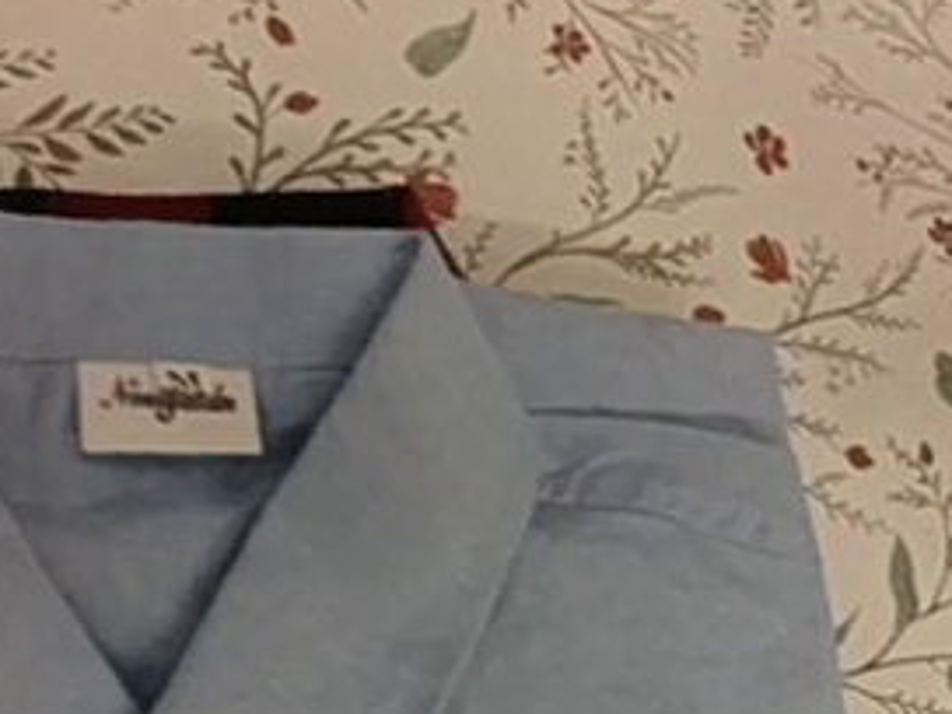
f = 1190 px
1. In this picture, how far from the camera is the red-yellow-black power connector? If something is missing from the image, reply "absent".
absent
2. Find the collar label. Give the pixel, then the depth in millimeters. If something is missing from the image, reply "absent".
<169, 407>, 207mm
